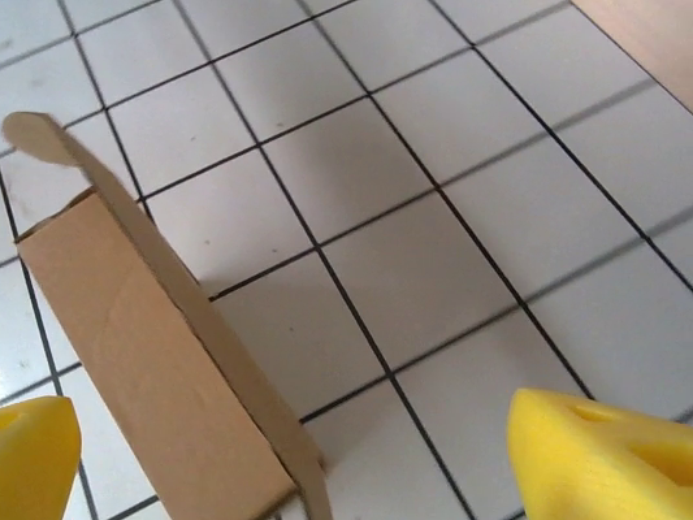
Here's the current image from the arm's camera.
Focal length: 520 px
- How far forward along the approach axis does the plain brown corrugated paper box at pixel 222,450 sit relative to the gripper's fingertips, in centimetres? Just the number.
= 5.6
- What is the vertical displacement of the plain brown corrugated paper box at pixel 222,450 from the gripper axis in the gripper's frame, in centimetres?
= 7.4 down
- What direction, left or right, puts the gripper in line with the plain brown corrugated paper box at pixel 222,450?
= left
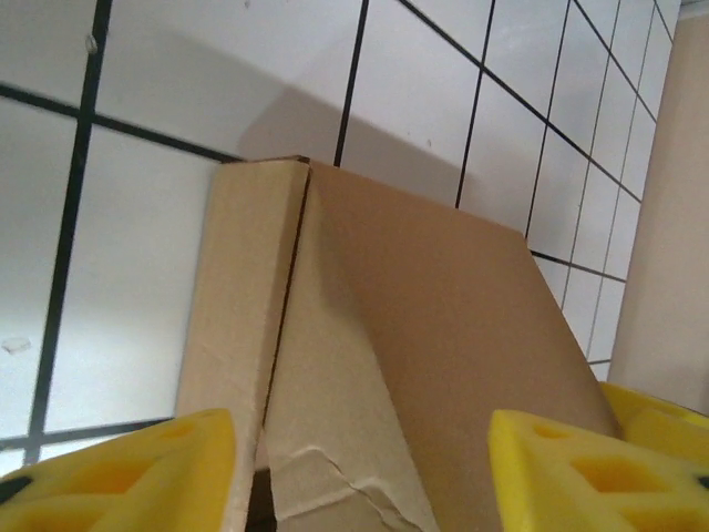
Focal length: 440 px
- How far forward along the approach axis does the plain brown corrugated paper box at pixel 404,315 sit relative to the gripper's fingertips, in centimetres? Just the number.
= 4.1
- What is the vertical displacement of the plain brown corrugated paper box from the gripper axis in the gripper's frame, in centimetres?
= 0.3 up
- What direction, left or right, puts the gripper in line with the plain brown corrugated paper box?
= right
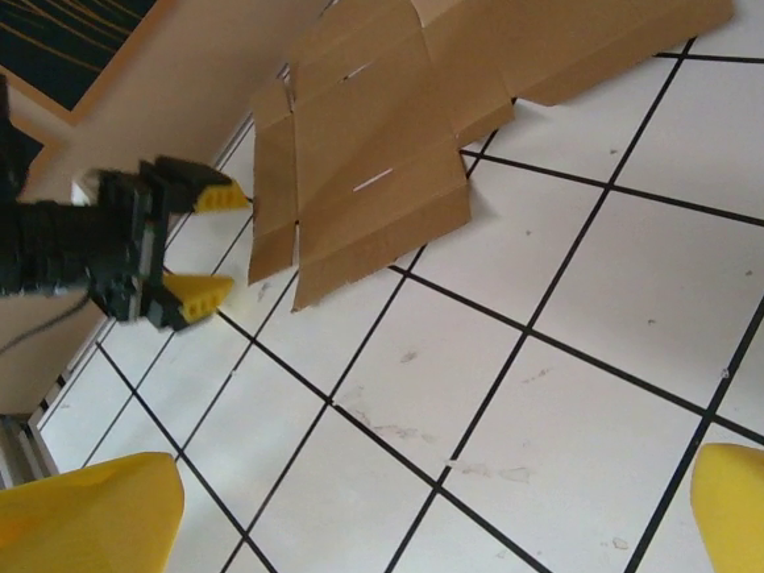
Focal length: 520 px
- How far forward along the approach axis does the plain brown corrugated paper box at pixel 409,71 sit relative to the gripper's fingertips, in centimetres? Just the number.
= 42.4
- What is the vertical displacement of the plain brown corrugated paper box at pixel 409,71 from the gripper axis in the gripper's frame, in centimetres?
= 3.6 up
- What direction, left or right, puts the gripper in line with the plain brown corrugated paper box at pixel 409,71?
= left
